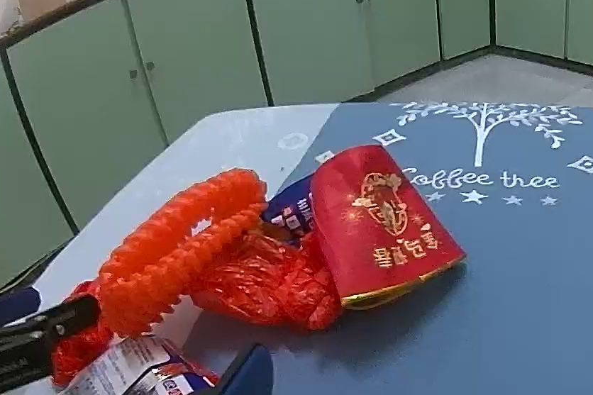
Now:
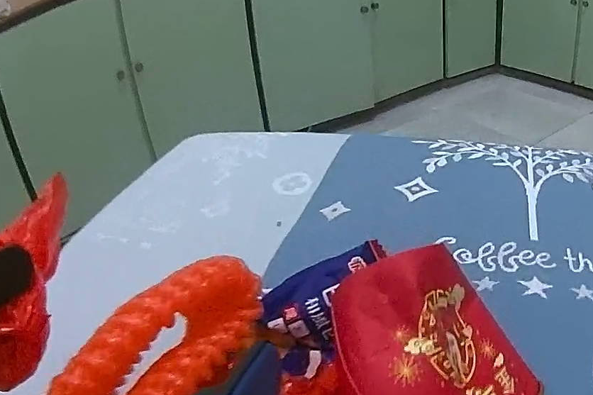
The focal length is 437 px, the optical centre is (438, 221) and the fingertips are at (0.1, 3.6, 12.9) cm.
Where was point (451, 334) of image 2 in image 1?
[388, 204]
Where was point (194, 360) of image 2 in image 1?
[217, 234]
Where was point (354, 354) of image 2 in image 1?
[322, 211]
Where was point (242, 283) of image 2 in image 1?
[254, 185]
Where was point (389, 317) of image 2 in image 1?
[343, 186]
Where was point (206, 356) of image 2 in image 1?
[227, 230]
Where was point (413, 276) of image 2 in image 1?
[359, 162]
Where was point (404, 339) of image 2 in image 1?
[352, 199]
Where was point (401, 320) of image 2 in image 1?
[350, 187]
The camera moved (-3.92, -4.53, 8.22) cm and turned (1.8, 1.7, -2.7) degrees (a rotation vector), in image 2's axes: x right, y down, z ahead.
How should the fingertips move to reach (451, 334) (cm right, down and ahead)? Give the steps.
In image 1: (388, 204)
Lens distortion: small
Corrected for the turn = (388, 204) rotated by (-1.8, -1.7, 2.7) degrees = (375, 215)
Shift in y = 215 − 334 = -119 px
Pixels from centre = 215 − 221 = -6 px
Depth = (focal length × move down − pixels from centre × move ahead) / shift = (437 × (-4.53) − (-6) × 8.22) / (-119) = (-1979.61 − (-49.32)) / (-119) = -1930.29 / (-119) = 16.2 cm
Right of the camera = (x − centre x) × depth / focal length = (451 − 438) × 16.2 / 437 = 0.5 cm
Down from the camera = (y − centre y) × depth / focal length = (334 − 221) × 16.2 / 437 = 4.2 cm
Offset = (right, down, depth) − fingertips = (0.5, 4.2, 16.2) − (0.1, 3.6, 12.9) = (0.4, 0.6, 3.3) cm
Between the fingers? no
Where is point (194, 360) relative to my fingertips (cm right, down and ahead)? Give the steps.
In image 1: (217, 234)
Lens distortion: too large to triangulate
Depth by eye ≈ 13.4 cm
Right of the camera ≈ -8.8 cm
Down from the camera ≈ 5.0 cm
Offset = (right, down, depth) − fingertips = (-8.8, 5.0, 13.4) − (0.1, 3.6, 12.9) = (-8.9, 1.4, 0.5) cm
Between the fingers? no
